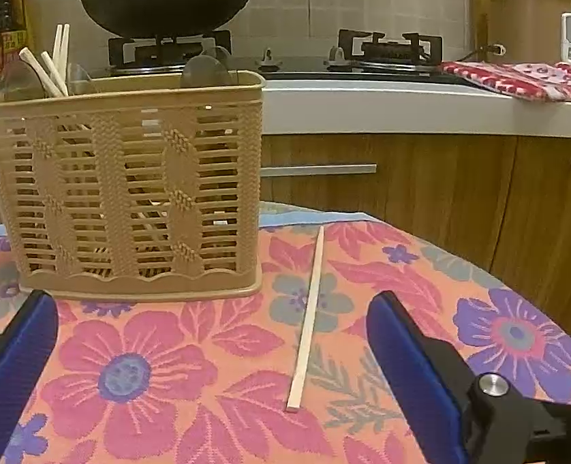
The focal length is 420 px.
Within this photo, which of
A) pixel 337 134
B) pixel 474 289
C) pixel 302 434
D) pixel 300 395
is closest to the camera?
pixel 302 434

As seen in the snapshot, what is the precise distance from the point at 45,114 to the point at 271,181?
0.304m

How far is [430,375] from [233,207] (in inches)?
7.87

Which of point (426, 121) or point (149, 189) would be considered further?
point (426, 121)

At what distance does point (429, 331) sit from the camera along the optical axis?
26.3cm

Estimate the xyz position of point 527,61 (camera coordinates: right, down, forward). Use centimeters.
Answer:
(55.4, -35.0, 75.9)

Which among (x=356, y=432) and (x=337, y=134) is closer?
(x=356, y=432)

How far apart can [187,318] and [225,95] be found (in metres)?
0.145

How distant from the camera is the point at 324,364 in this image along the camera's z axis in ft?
0.782

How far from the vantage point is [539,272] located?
640mm

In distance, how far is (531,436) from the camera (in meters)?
0.060

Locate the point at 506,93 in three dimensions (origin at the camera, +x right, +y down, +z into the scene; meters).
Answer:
(0.297, -0.170, 0.473)

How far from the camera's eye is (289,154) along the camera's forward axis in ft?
1.551

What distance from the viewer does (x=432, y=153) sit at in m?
0.504

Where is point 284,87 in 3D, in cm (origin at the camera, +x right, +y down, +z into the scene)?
(0.2, -16.1, 45.1)

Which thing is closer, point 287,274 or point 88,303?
point 88,303

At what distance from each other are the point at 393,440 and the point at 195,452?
97 millimetres

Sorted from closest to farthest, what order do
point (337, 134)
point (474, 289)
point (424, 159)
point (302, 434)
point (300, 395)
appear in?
point (302, 434)
point (300, 395)
point (474, 289)
point (337, 134)
point (424, 159)

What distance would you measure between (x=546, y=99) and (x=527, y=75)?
128 mm

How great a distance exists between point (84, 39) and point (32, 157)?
0.845m

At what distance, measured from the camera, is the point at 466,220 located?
0.566 metres

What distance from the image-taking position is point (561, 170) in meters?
0.551

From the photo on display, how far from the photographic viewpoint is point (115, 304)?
0.892ft
